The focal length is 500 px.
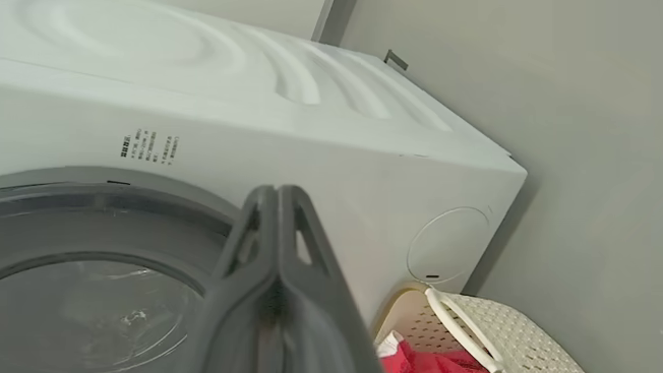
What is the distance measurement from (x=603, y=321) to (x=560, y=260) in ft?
0.27

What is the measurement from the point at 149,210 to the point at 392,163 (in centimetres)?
23.4

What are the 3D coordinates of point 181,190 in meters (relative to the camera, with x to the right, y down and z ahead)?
(-0.135, 0.004, 0.429)

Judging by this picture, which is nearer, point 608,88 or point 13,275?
point 13,275

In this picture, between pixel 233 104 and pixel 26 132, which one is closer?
pixel 26 132

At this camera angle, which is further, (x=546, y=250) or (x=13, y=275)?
(x=546, y=250)

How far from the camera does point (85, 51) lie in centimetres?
45.4

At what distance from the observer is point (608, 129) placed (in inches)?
22.89

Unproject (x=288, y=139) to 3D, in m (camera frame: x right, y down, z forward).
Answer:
(-0.041, -0.043, 0.454)

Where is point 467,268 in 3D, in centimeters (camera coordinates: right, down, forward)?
(15.2, 9.5, 59.1)

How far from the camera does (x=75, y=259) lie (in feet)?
1.40

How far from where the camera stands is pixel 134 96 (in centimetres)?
40.4

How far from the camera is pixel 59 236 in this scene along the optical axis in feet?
1.31

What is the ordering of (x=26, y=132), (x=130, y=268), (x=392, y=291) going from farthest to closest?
(x=392, y=291) > (x=130, y=268) > (x=26, y=132)

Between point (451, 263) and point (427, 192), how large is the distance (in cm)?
10.5

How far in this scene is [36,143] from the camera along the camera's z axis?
393 millimetres

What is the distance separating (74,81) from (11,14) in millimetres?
179

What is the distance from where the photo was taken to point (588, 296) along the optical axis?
0.56m

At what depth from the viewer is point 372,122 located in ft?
1.85

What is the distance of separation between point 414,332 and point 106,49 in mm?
460

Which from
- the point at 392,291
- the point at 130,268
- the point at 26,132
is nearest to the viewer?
the point at 26,132

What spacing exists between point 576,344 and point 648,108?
0.26 m

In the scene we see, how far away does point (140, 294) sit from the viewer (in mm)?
499
